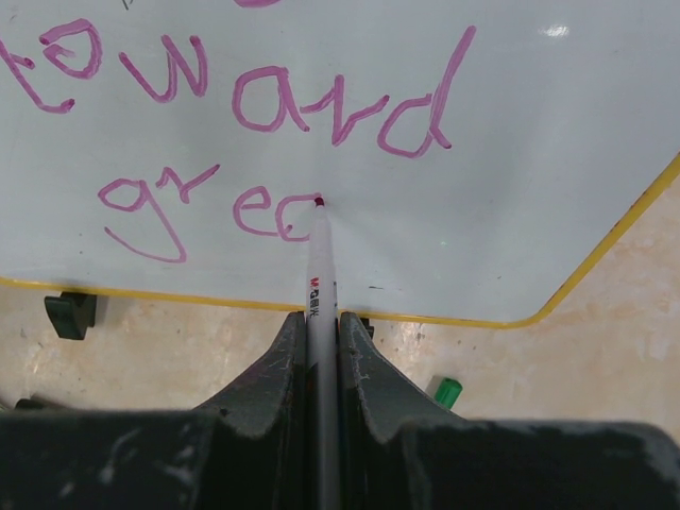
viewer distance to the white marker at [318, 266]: 157 millimetres.
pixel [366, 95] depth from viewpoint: 144 millimetres.
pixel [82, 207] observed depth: 189 millimetres.
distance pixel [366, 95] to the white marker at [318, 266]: 58 millimetres.
